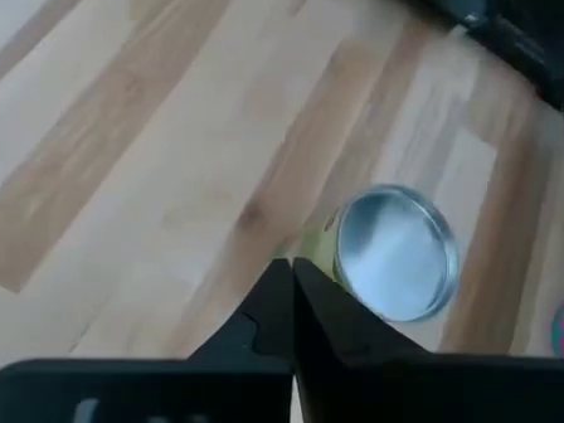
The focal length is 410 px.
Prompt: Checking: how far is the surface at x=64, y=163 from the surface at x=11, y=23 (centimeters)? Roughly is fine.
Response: 11 centimeters

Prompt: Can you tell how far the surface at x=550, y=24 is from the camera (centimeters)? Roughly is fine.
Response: 17 centimeters

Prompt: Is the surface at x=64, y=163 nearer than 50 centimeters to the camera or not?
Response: yep

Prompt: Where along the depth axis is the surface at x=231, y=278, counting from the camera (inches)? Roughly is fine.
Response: 11 inches

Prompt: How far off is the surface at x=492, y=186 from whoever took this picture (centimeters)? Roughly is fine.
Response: 38 centimeters

